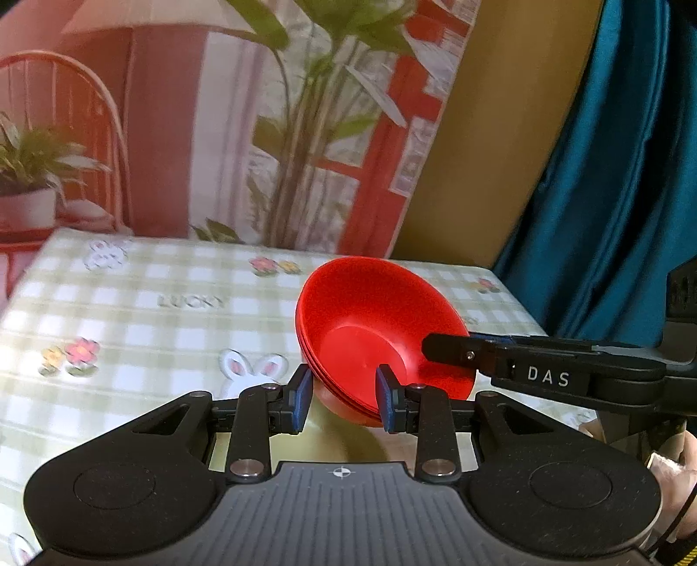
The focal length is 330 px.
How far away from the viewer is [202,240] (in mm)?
528

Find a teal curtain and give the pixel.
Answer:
(610, 173)

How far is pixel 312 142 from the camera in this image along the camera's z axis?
444 millimetres

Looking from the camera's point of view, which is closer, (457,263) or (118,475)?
(118,475)

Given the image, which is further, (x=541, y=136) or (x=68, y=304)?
(x=541, y=136)

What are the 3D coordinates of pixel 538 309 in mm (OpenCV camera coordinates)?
(451, 36, 625)

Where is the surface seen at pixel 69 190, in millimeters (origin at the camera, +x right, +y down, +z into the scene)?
(-430, -164, 369)

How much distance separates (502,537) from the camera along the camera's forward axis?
3.6 cm

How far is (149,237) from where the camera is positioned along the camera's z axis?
1.619 ft

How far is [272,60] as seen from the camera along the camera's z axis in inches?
13.35

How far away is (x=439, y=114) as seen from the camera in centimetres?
44.0

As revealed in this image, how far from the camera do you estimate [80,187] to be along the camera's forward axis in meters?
0.38

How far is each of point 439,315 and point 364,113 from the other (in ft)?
1.14

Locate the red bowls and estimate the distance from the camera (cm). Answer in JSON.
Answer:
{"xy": [374, 330], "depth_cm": 22.8}

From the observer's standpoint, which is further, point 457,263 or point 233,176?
point 457,263

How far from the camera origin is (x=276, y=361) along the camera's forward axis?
13.36 inches

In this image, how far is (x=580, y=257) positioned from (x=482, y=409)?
657mm

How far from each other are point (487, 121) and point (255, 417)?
587 mm

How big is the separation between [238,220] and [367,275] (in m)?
0.37
